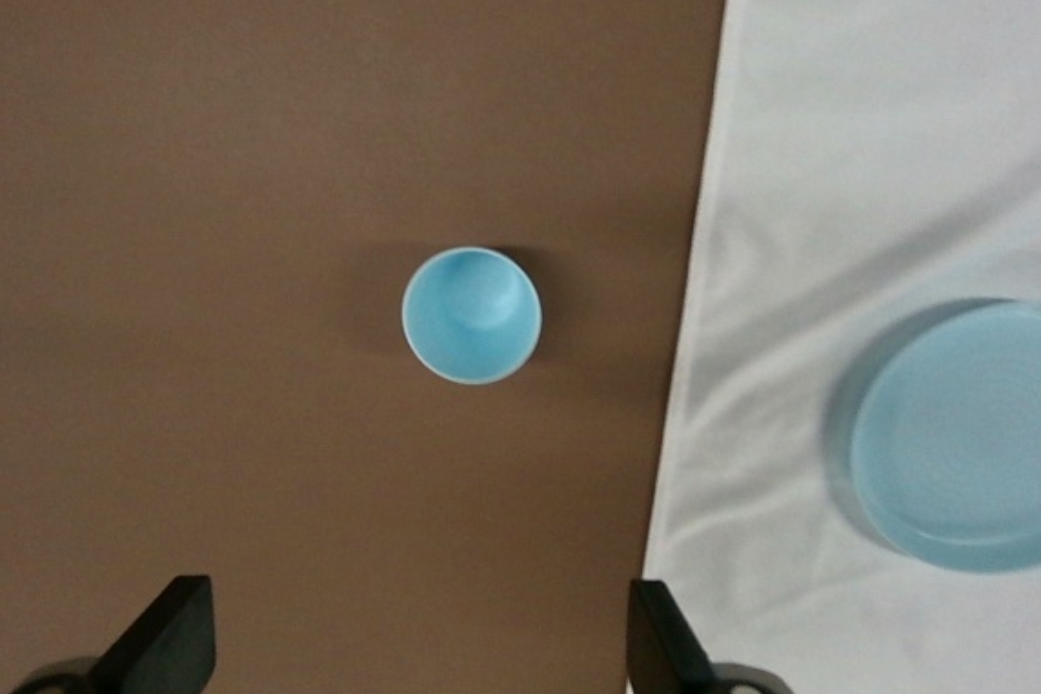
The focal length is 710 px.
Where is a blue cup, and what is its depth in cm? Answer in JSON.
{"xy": [474, 316], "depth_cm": 45.2}
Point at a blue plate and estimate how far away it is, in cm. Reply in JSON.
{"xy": [954, 438], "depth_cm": 45.8}
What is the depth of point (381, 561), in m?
0.524
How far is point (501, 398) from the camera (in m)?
0.483
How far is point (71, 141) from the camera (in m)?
0.463
